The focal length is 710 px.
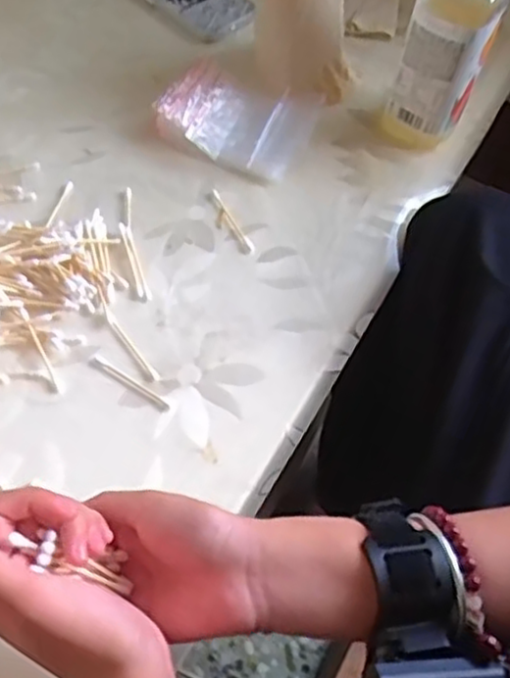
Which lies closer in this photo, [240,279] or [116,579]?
[116,579]

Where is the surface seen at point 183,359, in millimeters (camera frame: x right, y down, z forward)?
(-52, 14, 511)

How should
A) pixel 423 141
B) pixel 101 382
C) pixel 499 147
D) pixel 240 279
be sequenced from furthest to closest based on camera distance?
pixel 499 147
pixel 423 141
pixel 240 279
pixel 101 382

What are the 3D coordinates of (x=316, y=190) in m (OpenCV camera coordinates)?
(0.051, -0.124, 0.585)

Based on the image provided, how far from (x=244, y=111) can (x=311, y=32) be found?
0.08 m

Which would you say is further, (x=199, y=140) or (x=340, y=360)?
(x=199, y=140)

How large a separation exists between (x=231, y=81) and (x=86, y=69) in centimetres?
14.8

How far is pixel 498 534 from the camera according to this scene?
1.120 ft

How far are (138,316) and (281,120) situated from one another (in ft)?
0.72

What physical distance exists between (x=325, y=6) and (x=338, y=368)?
0.973 ft

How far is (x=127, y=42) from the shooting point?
66.4 cm

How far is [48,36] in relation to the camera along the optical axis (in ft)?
2.19

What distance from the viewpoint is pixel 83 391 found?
1.616ft

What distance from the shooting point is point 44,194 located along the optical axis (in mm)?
575

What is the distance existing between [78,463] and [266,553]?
182 mm

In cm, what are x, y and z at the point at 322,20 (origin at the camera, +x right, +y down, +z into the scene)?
(5.5, -26.2, 57.2)

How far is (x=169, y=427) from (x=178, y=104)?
286 millimetres

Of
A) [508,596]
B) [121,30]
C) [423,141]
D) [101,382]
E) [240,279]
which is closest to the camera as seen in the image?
[508,596]

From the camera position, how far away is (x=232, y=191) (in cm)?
58.1

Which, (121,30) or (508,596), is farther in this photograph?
(121,30)

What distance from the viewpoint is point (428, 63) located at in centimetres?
54.7

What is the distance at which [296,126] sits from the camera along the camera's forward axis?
1.995ft

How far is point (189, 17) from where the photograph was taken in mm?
669
